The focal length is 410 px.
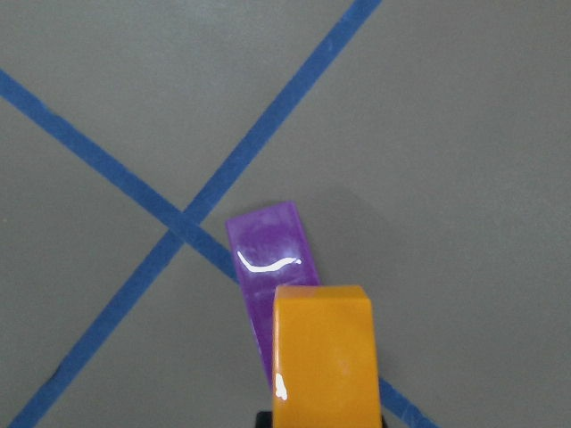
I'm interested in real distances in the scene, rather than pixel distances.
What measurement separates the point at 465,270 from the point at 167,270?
139mm

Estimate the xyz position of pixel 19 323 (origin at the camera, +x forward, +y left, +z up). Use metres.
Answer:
(0.195, 0.127, -0.053)

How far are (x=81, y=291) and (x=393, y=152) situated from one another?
6.32 inches

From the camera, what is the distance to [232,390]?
194mm

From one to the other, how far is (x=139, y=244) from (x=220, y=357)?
0.065 meters

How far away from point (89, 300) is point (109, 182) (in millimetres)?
57

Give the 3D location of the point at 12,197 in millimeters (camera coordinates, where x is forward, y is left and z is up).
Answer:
(195, 129, 7)

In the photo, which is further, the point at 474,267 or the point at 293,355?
the point at 474,267

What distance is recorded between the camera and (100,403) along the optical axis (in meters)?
0.195

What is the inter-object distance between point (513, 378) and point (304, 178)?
13.5 centimetres

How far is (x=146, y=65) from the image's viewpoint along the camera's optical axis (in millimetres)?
193

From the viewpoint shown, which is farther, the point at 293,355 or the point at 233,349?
the point at 233,349

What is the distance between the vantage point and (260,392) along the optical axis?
0.636 ft

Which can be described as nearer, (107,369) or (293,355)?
(293,355)

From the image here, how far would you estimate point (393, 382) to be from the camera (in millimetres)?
193

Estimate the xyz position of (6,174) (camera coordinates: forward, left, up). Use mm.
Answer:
(195, 132, 18)

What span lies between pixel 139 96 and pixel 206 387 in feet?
0.460

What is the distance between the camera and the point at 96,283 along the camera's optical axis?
0.194 meters

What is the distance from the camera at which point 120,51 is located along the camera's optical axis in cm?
19.3

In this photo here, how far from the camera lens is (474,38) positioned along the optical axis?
19.1 cm

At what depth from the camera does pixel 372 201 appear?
0.631 ft
